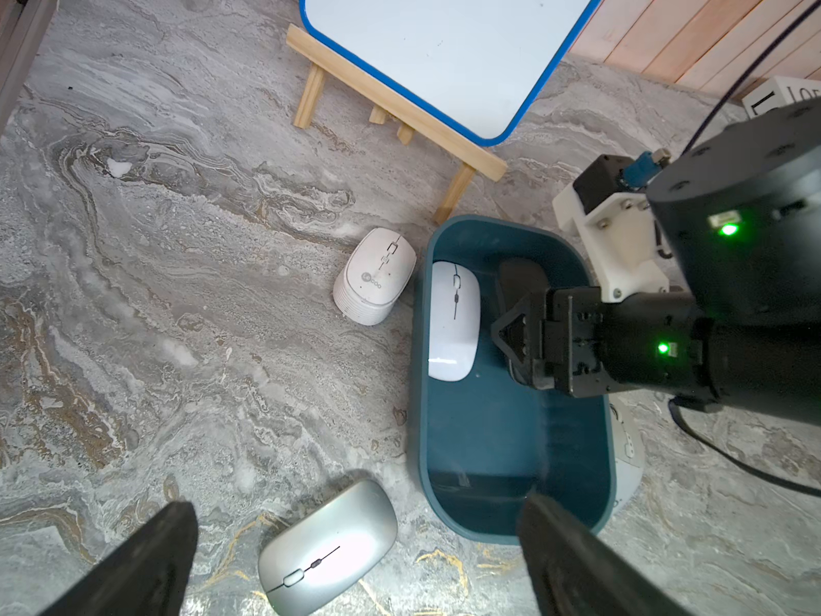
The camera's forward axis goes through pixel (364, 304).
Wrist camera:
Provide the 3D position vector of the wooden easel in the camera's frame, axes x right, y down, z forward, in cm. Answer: (2.8, -16.7, 29.7)
